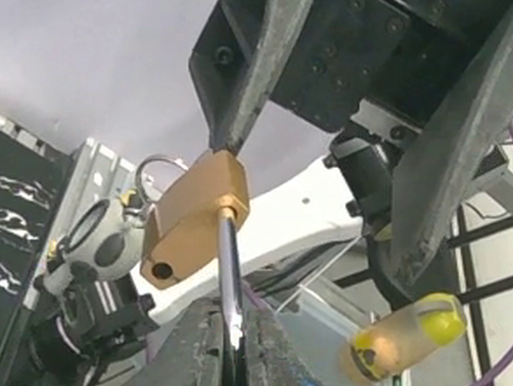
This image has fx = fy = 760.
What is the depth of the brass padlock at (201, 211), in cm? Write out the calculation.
True size ≈ 3.7 cm
Edges: (143, 276), (242, 166)
Apparent size = √((242 − 143)² + (276 − 166)²) = 148 px
Distance from the camera = focal length × true size / apparent size = 760 × 3.7 / 148 = 19.0 cm
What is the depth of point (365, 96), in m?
0.27
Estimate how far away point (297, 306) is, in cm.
102.2
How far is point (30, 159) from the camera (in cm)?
83.2
